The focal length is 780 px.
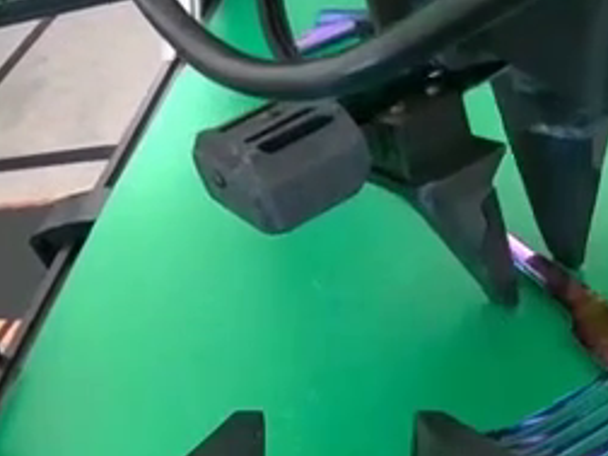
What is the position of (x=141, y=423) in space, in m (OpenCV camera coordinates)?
(-0.059, 0.071, 0.275)

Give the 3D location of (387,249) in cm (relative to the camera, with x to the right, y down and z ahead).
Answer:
(3.2, 0.9, 31.1)

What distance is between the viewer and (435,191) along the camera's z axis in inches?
9.11

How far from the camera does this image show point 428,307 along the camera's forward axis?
0.928 ft

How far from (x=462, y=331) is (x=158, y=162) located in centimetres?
20.1

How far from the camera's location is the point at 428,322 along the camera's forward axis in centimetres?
27.8

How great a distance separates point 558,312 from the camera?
0.27 meters

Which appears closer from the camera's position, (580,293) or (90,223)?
(580,293)

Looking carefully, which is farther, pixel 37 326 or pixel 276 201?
pixel 37 326

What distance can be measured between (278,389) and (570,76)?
14.2 centimetres

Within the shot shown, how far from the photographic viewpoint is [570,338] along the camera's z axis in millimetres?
257

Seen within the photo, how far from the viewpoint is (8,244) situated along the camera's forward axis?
1995 mm

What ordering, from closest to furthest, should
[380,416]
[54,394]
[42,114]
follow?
1. [380,416]
2. [54,394]
3. [42,114]

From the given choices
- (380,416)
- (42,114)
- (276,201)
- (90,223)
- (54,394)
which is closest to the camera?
(276,201)

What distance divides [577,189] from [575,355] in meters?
0.06

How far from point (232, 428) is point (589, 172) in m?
0.20

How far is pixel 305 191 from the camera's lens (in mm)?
205

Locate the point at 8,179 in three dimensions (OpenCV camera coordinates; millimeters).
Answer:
(-874, -140, 2281)

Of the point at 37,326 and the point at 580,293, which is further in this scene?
the point at 37,326

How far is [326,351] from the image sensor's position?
0.28 m

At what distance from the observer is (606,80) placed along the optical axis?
7.18 inches

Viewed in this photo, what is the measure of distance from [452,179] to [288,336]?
0.305 ft

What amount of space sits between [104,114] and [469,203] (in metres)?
2.31
